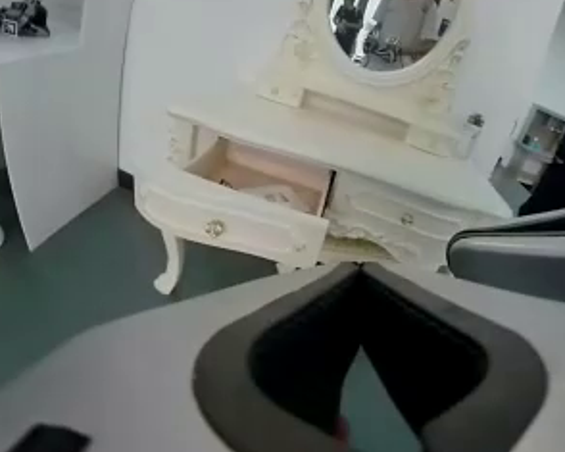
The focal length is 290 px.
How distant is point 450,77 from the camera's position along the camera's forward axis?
0.78 m

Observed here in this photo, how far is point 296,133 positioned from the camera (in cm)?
75.0

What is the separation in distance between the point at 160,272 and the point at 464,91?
136.3 cm

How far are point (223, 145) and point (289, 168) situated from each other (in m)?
0.19

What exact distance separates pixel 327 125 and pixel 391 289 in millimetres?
838

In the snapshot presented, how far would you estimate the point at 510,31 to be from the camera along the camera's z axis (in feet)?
2.09

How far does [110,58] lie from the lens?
1049 mm

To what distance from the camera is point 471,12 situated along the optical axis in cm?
63.0

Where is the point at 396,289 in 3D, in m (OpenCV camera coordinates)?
(0.034, 0.021, 0.088)

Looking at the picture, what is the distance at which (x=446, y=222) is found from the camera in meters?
0.68

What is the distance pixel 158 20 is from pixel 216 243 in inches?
39.37

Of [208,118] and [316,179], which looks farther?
[316,179]

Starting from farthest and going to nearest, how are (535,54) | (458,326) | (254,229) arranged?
(535,54)
(254,229)
(458,326)

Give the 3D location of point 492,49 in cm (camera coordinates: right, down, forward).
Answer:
(71.6, -57.2, 68.8)

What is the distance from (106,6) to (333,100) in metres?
0.97

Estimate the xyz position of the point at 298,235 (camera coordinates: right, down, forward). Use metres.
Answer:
(0.029, 0.018, 0.552)

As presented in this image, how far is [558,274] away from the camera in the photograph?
0.272 feet

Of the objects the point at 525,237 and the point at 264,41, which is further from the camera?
the point at 264,41

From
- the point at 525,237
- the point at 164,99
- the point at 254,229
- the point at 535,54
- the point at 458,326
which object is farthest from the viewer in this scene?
the point at 164,99

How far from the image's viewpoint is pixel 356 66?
0.85 meters

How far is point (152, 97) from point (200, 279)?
2.590ft

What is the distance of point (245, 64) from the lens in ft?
3.21
